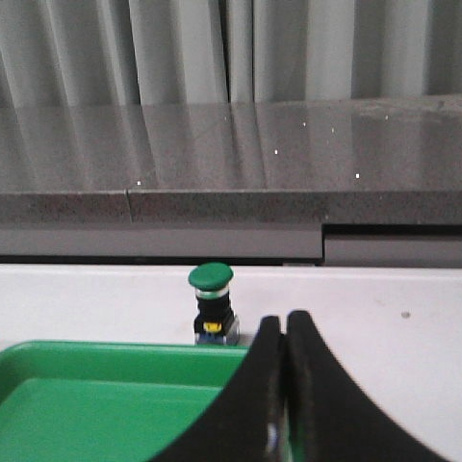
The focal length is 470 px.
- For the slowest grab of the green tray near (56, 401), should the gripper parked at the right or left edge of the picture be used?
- Right.
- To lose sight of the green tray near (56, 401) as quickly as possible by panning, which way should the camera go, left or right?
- Right.
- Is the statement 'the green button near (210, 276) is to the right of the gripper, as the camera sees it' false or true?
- False.
